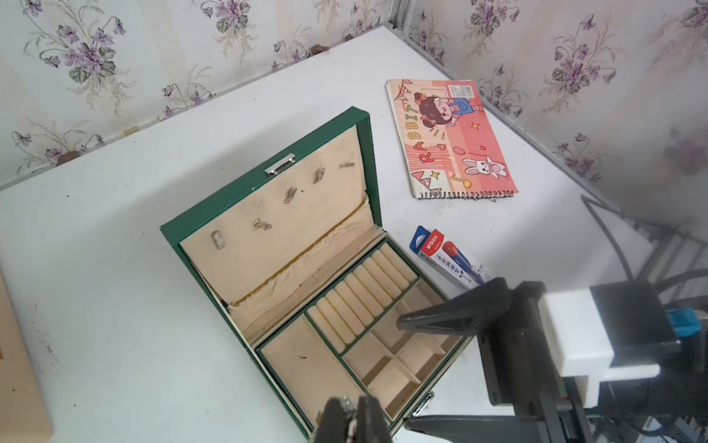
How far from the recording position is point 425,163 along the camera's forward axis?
62.8cm

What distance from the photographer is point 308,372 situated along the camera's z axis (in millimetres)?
401

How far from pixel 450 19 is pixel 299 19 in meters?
0.35

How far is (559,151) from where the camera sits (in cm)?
76.1

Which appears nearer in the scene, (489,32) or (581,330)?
(581,330)

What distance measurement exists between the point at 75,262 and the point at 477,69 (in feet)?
2.76

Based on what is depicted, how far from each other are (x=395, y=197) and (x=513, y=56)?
1.375ft

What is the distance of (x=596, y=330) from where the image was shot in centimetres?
16.5

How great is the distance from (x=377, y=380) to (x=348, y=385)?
34 millimetres

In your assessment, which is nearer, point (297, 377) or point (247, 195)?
point (247, 195)

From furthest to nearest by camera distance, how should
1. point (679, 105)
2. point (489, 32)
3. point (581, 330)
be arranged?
point (489, 32), point (679, 105), point (581, 330)

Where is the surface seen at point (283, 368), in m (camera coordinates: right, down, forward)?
(-0.080, 0.157, 0.399)

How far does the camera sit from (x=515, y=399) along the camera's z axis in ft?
0.77

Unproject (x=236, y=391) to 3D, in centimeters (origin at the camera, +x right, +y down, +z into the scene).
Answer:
(-14.2, 19.2, 42.4)

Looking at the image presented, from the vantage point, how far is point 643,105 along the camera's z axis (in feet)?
1.99

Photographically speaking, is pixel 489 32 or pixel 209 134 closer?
pixel 209 134

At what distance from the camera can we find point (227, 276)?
34.8 cm

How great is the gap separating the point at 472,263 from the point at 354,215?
21.3cm

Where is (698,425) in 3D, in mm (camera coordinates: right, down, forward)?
(208, 115, 211)

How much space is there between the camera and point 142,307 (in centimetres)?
45.3

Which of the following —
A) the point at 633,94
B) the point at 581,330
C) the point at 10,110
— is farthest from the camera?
the point at 633,94

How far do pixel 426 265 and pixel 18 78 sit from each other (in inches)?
24.12

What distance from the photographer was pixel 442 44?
2.772 ft
